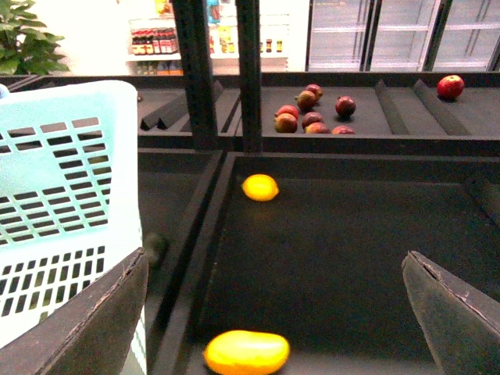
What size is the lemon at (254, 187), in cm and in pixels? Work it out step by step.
Real span ≈ 9.0 cm
Edges: (242, 187), (277, 187)
Span in the image = 277 - 242 = 35 px
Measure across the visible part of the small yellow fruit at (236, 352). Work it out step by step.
Real span ≈ 11.9 cm
Edges: (204, 352), (289, 352)
Span in the image = 289 - 204 = 85 px
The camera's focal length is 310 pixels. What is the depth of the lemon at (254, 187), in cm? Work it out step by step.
Depth = focal length * real span / span in the image = 310 * 9.0 / 35 = 79.7 cm
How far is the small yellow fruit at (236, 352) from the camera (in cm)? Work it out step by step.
Depth = focal length * real span / span in the image = 310 * 11.9 / 85 = 43.4 cm
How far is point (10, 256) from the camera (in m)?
0.379
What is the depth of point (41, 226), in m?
0.399
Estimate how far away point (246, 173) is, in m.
0.879
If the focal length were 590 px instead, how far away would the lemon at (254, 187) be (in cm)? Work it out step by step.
Depth = focal length * real span / span in the image = 590 * 9.0 / 35 = 151.7 cm
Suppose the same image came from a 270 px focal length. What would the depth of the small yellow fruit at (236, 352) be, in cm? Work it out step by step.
Depth = focal length * real span / span in the image = 270 * 11.9 / 85 = 37.8 cm
